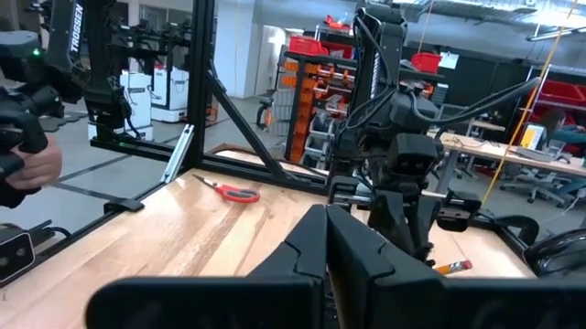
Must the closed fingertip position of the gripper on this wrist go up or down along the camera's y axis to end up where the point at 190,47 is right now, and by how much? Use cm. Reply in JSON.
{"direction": "up", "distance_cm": 28.0}

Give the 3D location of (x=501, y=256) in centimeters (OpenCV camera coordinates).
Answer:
(39.7, 17.5, 56.5)

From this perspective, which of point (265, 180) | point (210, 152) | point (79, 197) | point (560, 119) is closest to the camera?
point (265, 180)

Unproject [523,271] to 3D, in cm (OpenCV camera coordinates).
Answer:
(40.9, 19.0, 52.5)

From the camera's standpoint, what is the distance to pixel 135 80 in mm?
3039

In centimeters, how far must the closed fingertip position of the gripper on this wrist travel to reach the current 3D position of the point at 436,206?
29.2

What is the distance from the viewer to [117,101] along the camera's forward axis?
2.373 feet

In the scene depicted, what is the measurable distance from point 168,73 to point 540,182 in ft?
15.151

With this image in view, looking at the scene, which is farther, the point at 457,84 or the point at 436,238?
the point at 457,84

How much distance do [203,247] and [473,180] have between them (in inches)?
150.39

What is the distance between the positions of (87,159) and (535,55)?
198.19 inches

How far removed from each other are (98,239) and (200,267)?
0.512 feet

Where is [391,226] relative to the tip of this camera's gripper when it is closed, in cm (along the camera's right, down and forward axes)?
(9.7, 4.9, 22.0)

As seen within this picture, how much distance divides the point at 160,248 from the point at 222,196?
202 millimetres

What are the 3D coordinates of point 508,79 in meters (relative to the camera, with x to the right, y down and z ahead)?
(2.473, -1.005, 3.394)

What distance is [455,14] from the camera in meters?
3.617

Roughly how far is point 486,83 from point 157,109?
3.983 meters

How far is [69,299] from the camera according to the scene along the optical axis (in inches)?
12.69

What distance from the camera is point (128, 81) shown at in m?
2.956

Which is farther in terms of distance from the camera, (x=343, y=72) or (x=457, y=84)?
(x=457, y=84)

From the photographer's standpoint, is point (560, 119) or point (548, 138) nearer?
point (548, 138)

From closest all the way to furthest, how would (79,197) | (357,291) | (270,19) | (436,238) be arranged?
(357,291) → (436,238) → (79,197) → (270,19)

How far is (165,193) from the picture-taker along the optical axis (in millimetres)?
585

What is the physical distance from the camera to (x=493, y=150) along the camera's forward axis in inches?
84.21

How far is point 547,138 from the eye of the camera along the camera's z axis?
2432 mm

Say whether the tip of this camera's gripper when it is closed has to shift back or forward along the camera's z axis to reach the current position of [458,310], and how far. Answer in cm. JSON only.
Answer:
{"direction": "back", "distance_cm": 7.4}

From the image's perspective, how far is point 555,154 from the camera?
2277mm
